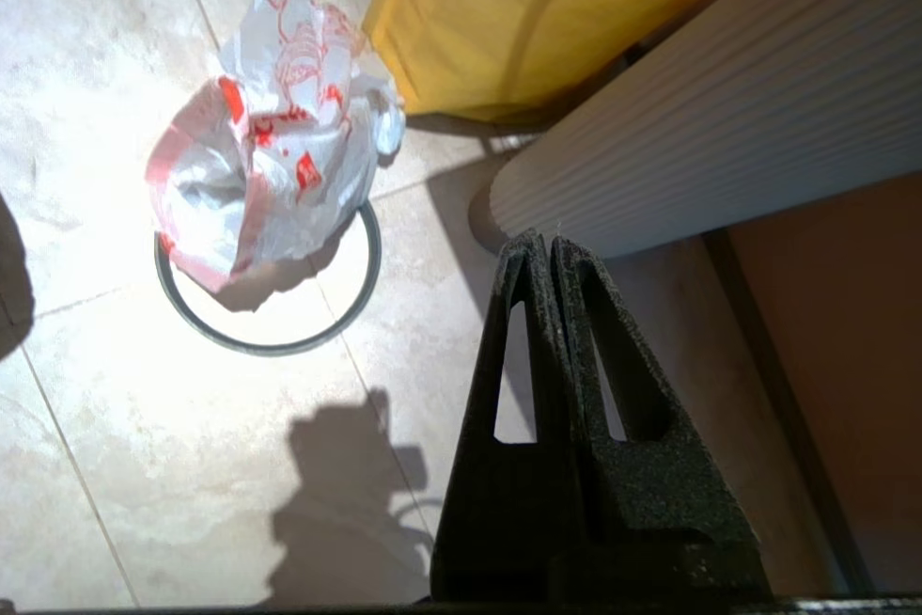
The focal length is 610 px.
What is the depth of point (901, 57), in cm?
29.3
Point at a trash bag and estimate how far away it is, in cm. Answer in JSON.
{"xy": [278, 138], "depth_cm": 42.0}
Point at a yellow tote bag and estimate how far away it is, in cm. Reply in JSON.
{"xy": [504, 16], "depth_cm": 58.4}
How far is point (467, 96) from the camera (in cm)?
72.4
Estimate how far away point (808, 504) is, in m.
0.985
